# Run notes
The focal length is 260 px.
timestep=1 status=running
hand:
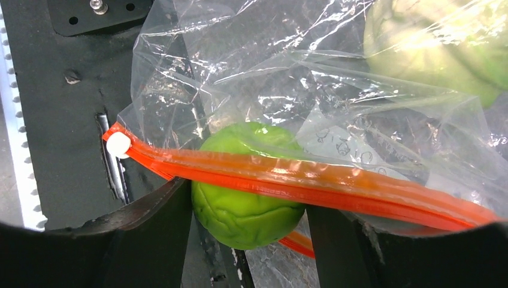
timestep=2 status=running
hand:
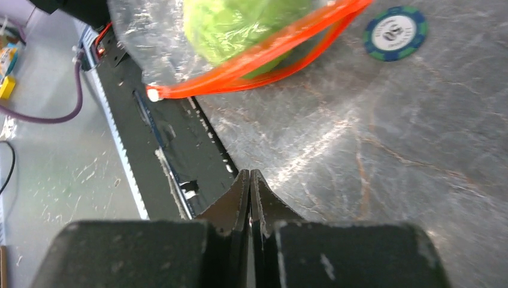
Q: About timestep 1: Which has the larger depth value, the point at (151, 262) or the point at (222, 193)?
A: point at (222, 193)
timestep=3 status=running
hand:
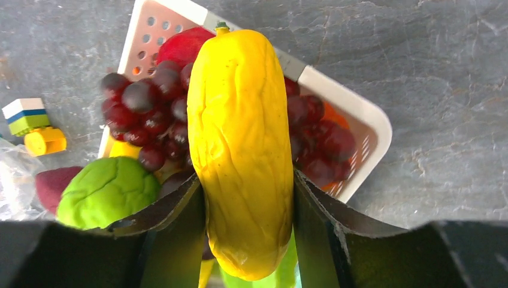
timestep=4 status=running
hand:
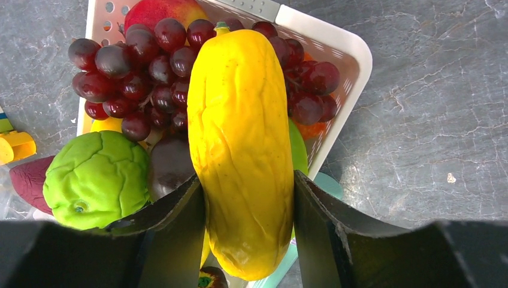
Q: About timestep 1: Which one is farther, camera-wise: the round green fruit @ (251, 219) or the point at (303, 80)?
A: point at (303, 80)
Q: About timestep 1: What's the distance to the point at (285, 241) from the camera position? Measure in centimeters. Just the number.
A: 16.2
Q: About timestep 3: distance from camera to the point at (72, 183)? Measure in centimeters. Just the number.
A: 17.3
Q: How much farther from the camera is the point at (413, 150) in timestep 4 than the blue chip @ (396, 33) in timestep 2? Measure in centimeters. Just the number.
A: 4.8
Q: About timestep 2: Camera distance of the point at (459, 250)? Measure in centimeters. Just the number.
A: 14.7
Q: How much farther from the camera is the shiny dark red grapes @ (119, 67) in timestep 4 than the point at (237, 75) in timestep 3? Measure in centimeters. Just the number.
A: 5.2
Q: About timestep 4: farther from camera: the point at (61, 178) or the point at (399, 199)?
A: point at (399, 199)
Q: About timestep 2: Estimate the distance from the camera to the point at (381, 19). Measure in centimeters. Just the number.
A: 18.7
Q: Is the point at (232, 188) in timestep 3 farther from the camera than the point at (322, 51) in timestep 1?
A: No
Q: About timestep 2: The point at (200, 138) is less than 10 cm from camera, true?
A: No
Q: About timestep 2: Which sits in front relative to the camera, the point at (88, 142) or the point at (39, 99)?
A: point at (88, 142)
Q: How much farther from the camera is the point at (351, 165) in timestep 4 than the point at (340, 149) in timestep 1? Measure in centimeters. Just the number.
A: 8.1
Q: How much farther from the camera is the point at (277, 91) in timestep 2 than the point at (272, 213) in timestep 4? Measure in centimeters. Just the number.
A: 11.1
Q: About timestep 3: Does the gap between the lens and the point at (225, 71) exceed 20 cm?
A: No
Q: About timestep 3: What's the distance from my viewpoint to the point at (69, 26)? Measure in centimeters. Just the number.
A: 36.9
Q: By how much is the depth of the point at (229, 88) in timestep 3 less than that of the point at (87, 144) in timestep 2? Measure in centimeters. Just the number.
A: 26.5
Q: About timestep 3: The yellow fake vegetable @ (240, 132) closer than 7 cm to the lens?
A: No
